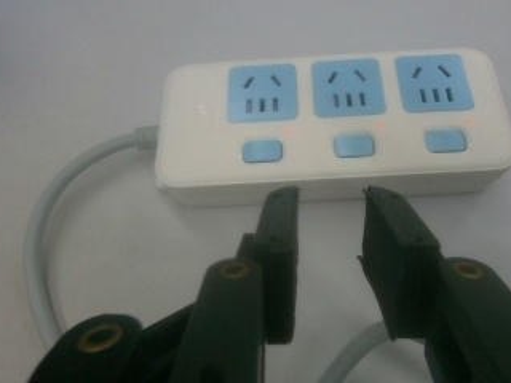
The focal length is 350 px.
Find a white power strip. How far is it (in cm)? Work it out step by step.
Position in the image: (339, 120)
Edge pixels: (158, 136), (509, 117)
Apparent span = sqrt((509 - 158)^2 + (136 - 117)^2) = 352 px
True span: about 16.5 cm
Depth = focal length * true span / apparent span = 350 * 16.5 / 352 = 16.4 cm
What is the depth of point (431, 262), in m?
0.074
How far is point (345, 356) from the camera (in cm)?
14.8
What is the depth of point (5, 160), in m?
0.198
